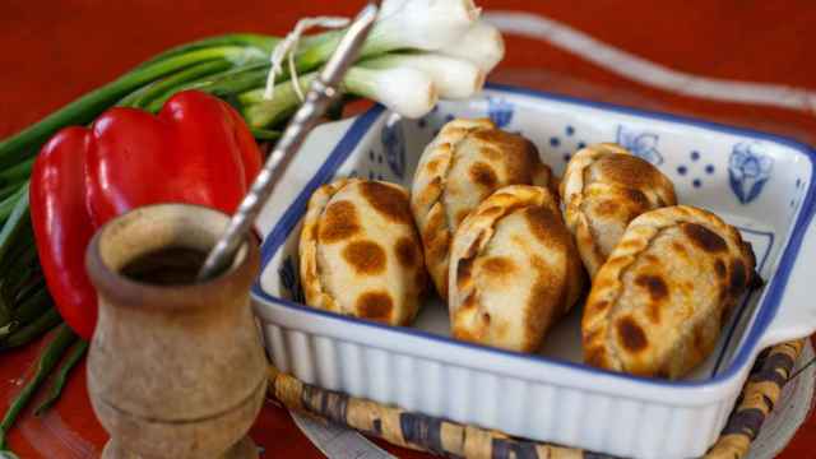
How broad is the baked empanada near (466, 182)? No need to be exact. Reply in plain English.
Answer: About 59 millimeters across.
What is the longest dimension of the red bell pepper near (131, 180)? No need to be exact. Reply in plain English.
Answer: I'd put the red bell pepper near (131, 180) at 99 millimeters.
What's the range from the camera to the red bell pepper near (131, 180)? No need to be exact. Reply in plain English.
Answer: That's 745 millimeters.
